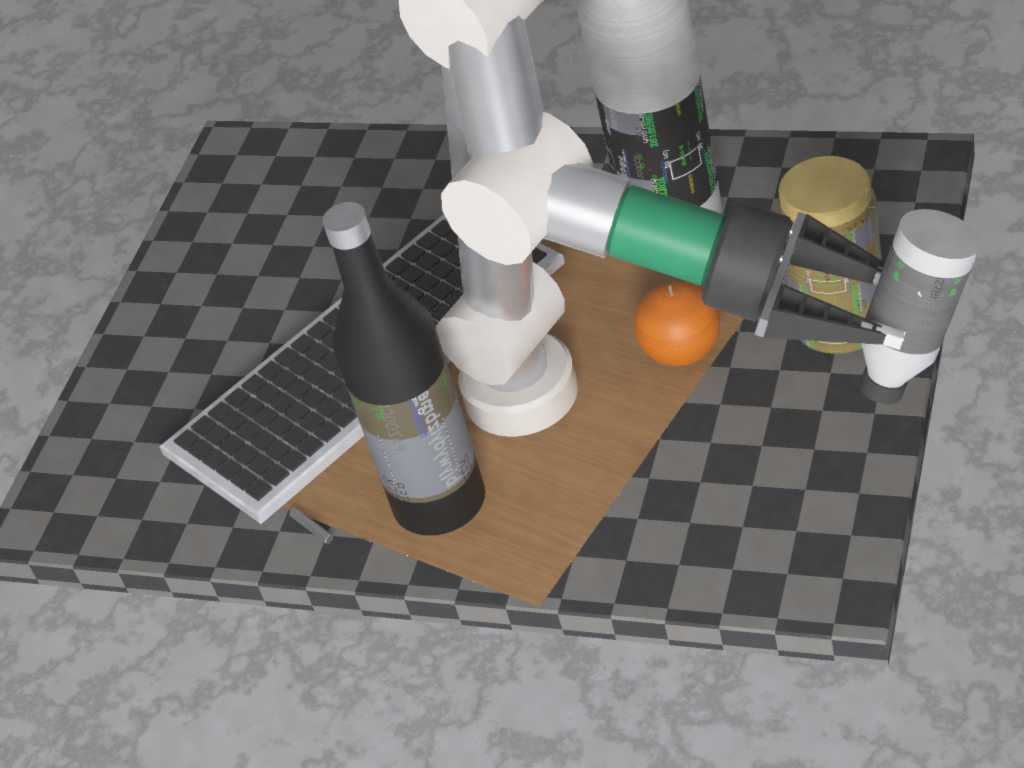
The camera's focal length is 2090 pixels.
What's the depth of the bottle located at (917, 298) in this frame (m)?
About 1.32 m from the camera.
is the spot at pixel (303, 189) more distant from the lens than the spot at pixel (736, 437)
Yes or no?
yes
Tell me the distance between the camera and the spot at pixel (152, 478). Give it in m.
1.73 m from the camera.
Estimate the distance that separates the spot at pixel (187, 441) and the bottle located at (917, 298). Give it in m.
Approximately 0.67 m.
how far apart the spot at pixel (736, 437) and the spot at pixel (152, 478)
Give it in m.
It's about 0.48 m.
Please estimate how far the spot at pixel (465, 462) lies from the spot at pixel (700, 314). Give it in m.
I'd say 0.23 m.
